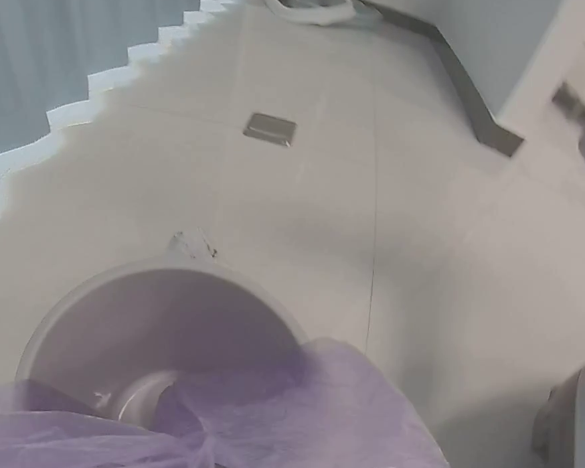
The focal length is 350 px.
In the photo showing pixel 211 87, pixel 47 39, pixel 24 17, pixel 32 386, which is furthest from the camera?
pixel 211 87

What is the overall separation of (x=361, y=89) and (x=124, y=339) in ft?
3.682

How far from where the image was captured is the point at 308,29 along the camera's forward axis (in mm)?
1511

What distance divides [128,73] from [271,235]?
29.52 inches

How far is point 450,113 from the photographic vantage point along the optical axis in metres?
1.237

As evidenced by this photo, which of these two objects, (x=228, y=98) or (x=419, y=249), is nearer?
(x=419, y=249)

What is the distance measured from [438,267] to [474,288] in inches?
3.59

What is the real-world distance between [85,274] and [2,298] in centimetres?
15.5

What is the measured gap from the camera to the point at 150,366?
37.7cm

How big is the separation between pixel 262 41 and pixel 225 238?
1020 millimetres

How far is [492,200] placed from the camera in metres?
0.942

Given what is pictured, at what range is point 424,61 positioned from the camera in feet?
5.155

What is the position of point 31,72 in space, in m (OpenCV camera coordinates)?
(-0.505, -0.362, 0.557)

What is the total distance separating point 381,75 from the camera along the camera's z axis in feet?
4.278

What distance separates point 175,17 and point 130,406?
133.0 centimetres

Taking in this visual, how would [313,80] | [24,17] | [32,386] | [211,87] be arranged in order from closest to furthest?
[32,386]
[24,17]
[211,87]
[313,80]

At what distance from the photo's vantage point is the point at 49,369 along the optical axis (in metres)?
0.222

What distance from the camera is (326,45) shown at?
1.398 metres

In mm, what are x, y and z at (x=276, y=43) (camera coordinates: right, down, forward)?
(-29, -741, 1311)

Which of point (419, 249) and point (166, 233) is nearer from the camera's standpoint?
point (166, 233)

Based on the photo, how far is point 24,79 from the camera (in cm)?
54.8

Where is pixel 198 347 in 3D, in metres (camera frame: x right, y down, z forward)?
(-0.101, 0.125, 0.360)

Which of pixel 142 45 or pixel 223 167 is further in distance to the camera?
pixel 142 45
